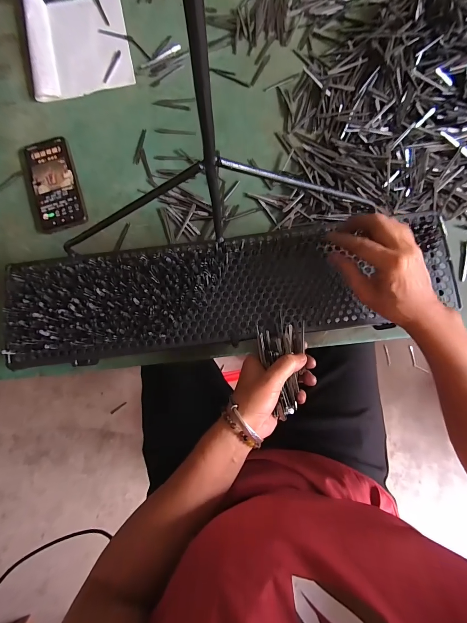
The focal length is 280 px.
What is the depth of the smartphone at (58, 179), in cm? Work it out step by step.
Edges: (41, 141), (64, 229)
Physical size across the view: about 15.2 cm
Apparent size = sqrt((64 - 41)^2 + (229 - 141)^2) = 91 px
Depth = focal length * physical size / apparent size = 280 * 15.2 / 91 = 46.8 cm
